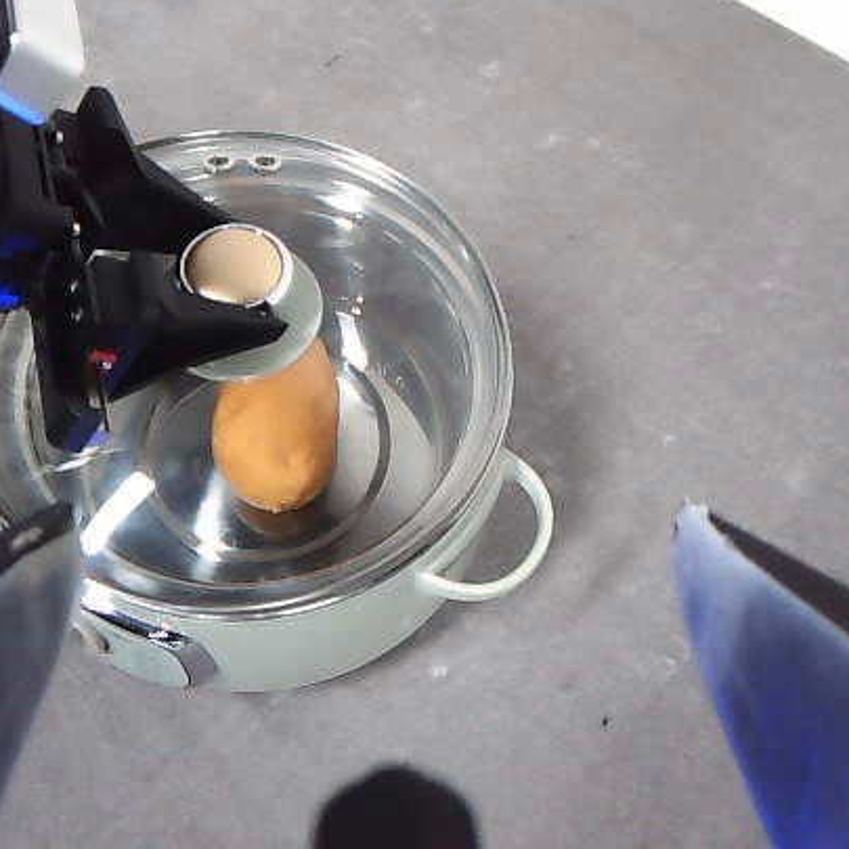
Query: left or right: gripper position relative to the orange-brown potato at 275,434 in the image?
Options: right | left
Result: right
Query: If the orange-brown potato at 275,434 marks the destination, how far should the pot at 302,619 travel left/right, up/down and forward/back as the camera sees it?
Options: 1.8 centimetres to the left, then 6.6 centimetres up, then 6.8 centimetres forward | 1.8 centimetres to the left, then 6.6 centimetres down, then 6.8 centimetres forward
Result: 1.8 centimetres to the left, then 6.6 centimetres up, then 6.8 centimetres forward
